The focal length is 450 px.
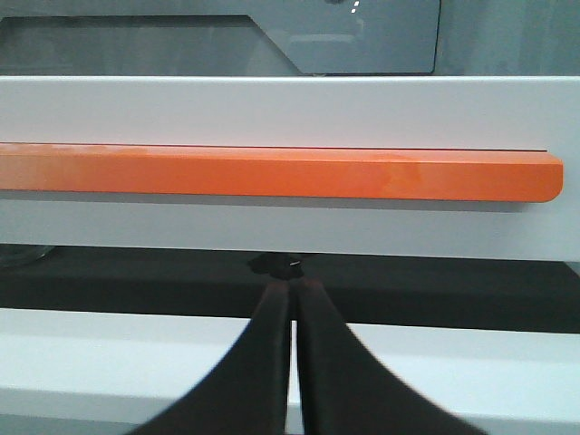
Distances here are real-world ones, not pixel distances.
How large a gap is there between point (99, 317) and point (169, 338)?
0.053 meters

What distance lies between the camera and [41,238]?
27.1 cm

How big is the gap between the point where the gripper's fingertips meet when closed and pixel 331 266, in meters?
0.281

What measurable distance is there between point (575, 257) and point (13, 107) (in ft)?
1.047

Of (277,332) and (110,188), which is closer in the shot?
(277,332)

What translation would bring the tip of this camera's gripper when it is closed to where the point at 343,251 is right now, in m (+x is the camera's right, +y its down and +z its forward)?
(0.030, -0.003, 0.132)

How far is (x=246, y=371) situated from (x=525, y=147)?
0.208m

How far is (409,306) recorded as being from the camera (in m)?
0.336

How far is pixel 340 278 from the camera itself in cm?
37.7

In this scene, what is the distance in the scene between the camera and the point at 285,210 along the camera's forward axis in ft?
0.813

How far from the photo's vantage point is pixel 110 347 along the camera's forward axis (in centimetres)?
26.0

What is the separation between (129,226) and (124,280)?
0.129 metres

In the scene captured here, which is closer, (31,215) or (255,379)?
(255,379)

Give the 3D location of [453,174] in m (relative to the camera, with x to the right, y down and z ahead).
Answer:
(0.081, -0.014, 0.220)

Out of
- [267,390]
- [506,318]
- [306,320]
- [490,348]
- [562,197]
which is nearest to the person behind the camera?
[267,390]

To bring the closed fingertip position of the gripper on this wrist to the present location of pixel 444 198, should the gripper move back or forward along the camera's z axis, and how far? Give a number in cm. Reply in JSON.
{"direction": "forward", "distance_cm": 10.5}

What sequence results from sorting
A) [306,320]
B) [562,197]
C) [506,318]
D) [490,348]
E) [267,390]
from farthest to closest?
[506,318]
[490,348]
[562,197]
[306,320]
[267,390]

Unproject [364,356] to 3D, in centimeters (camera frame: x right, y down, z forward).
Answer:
(1.3, 2.7, 8.0)

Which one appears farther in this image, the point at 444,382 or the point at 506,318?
the point at 506,318

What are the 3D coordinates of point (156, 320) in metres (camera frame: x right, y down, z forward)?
(-0.084, 0.074, 0.283)

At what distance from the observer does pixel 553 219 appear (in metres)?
0.236

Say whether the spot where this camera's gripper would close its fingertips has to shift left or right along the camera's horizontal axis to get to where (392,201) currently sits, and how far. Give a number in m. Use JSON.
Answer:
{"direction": "right", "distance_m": 0.055}

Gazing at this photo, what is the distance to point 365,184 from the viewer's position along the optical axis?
22.8 cm

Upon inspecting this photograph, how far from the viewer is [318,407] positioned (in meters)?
0.066

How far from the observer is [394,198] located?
9.00 inches

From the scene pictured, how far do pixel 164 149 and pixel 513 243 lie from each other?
0.640 ft

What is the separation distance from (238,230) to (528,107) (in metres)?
0.164
